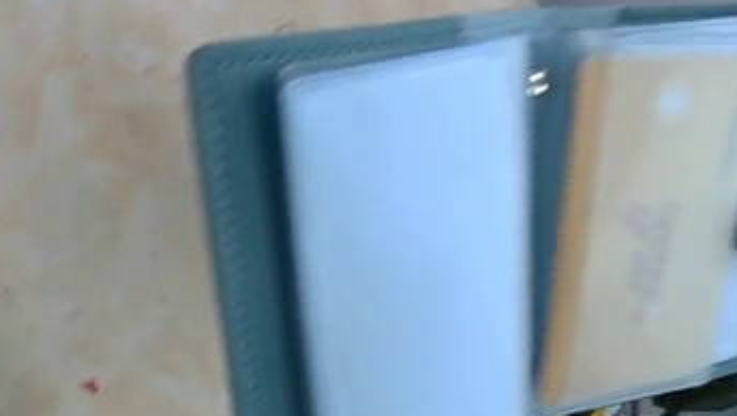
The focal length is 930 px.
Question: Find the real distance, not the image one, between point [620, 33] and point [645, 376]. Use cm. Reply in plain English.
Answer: The 3D distance between point [620, 33] and point [645, 376] comes to 8.6 cm.

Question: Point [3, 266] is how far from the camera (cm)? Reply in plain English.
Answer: Point [3, 266] lies at roughly 31.5 cm from the camera.

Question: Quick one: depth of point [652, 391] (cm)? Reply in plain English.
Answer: The z-distance from the camera to point [652, 391] is 23.0 cm.

